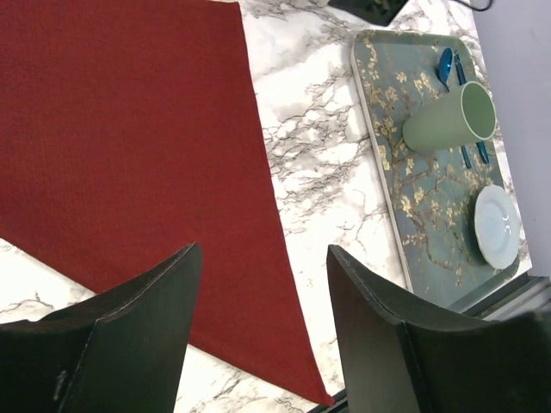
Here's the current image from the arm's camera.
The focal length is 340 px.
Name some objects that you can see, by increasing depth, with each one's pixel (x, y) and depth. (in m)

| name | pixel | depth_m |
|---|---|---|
| dark red cloth | [131, 130] | 0.324 |
| green cup | [465, 114] | 0.471 |
| floral serving tray | [430, 197] | 0.533 |
| blue spoon | [444, 67] | 0.573 |
| white plate | [497, 222] | 0.603 |

